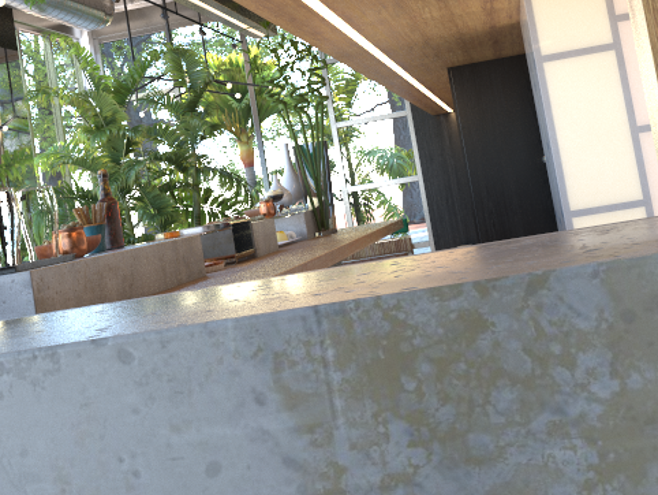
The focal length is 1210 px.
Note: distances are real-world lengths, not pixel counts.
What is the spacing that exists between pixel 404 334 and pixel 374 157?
14.5m

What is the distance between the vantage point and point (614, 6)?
4953 millimetres

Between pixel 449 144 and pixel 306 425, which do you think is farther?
pixel 449 144

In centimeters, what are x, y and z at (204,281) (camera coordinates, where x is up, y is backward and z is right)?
(-11, -407, -42)

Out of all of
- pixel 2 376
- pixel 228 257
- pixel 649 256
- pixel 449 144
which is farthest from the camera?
pixel 449 144

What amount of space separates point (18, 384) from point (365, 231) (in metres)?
5.63

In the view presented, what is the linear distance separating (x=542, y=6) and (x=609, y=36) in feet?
0.98

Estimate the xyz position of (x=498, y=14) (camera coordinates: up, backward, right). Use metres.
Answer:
(1.18, -6.10, 0.87)

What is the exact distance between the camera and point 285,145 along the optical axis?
22.6ft

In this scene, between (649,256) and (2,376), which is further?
(2,376)

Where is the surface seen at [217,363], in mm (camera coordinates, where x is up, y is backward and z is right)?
(-59, -648, -58)

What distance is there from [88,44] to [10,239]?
12840mm

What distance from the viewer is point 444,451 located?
0.63 meters

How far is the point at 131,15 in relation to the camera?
50.5ft

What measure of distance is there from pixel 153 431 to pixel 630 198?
179 inches

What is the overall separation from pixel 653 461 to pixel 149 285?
3.24 meters

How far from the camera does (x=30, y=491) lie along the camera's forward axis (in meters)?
0.67

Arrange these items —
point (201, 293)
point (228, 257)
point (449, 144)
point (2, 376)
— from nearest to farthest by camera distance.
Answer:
point (2, 376) < point (201, 293) < point (228, 257) < point (449, 144)

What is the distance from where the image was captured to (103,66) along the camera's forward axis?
51.1ft

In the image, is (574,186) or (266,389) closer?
(266,389)

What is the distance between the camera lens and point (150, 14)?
1535 cm

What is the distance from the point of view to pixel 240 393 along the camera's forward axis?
647mm

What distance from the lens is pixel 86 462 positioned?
66 cm
